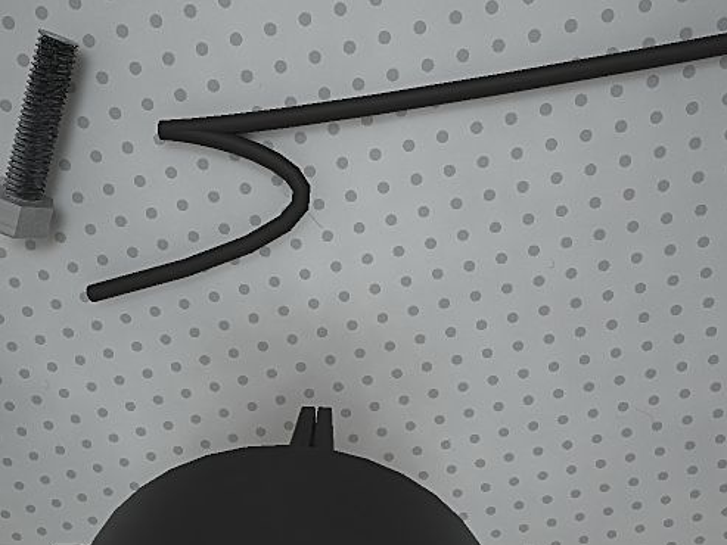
Q1. What's the range from the camera to the bolt at 34,145?
A1. 174 millimetres

Q2. Depth check: which is nearer the camera, pixel 263,323 or pixel 385,9?
A2. pixel 385,9

Q3. Give me the depth of pixel 351,363.
A3. 207 millimetres

Q4. camera to pixel 364,265 distance pls
A4. 197 millimetres

Q5. What's the camera depth reading for pixel 518,308?
A5. 202 millimetres

Q6. How far is pixel 140,81 from where the picture was taken?
A6. 181 millimetres

